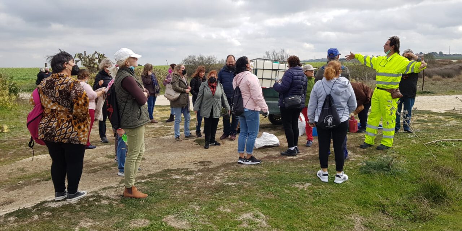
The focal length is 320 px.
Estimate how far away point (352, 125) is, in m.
7.582
